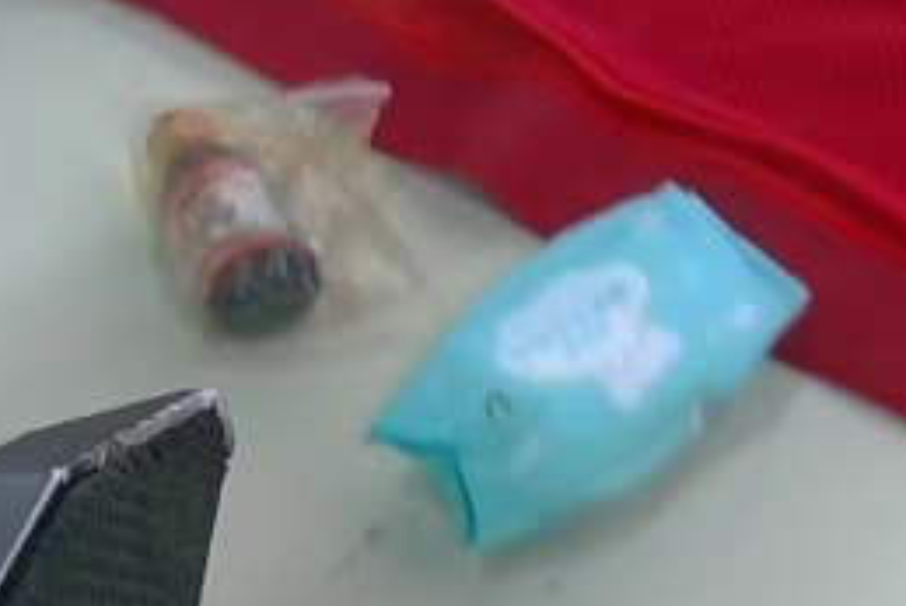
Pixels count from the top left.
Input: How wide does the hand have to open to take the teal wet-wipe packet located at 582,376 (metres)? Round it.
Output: I'd put it at 0.05 m.
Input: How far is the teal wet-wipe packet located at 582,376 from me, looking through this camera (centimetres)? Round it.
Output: I'd say 27 cm.
